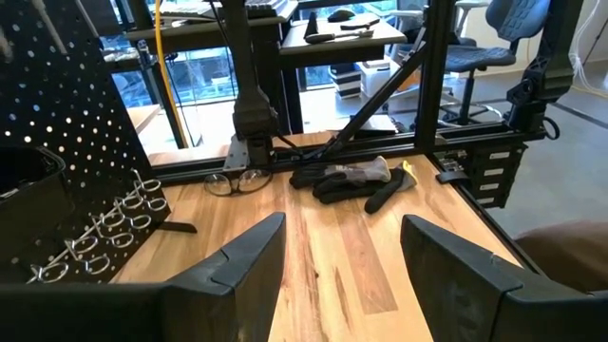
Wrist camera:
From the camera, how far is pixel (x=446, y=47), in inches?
About 22 inches
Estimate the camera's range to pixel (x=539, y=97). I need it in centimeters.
About 63 centimeters
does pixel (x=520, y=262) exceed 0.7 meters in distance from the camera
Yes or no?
No
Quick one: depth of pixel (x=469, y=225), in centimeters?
About 49 centimeters
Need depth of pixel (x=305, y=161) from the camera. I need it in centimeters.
About 67 centimeters
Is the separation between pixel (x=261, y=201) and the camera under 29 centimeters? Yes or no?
No
